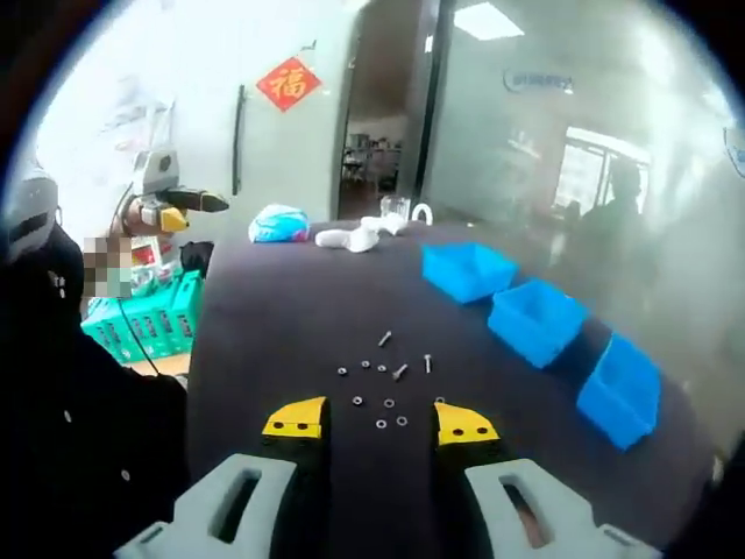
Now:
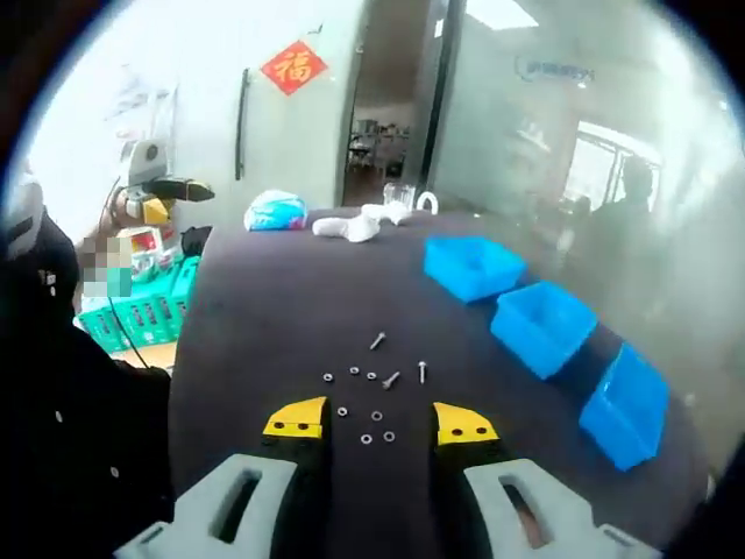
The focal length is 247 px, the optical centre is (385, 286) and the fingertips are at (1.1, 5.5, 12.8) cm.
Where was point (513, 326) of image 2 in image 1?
[508, 320]
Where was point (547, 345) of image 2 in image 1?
[541, 337]
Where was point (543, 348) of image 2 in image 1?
[537, 340]
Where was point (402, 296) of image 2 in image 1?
[403, 299]
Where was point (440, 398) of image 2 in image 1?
[443, 394]
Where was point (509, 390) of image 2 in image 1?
[507, 379]
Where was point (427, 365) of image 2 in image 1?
[432, 358]
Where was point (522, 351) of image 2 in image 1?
[517, 343]
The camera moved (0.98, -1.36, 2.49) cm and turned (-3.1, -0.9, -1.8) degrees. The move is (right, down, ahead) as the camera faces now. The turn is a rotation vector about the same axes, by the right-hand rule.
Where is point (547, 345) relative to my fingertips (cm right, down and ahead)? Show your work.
In image 1: (541, 337)
Lens distortion: too large to triangulate
Estimated depth ≈ 23.0 cm
Right of the camera ≈ 18.3 cm
Down from the camera ≈ 6.6 cm
From the fingertips = (right, down, depth) − fingertips = (18.3, 6.6, 23.0) − (1.1, 5.5, 12.8) = (17.2, 1.1, 10.2) cm
Between the fingers? no
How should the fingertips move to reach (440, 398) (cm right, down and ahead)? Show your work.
In image 1: (443, 394)
Lens distortion: too large to triangulate
Estimated depth ≈ 21.6 cm
Right of the camera ≈ 5.2 cm
Down from the camera ≈ 10.8 cm
From the fingertips = (right, down, depth) − fingertips = (5.2, 10.8, 21.6) − (1.1, 5.5, 12.8) = (4.1, 5.3, 8.8) cm
Between the fingers? no
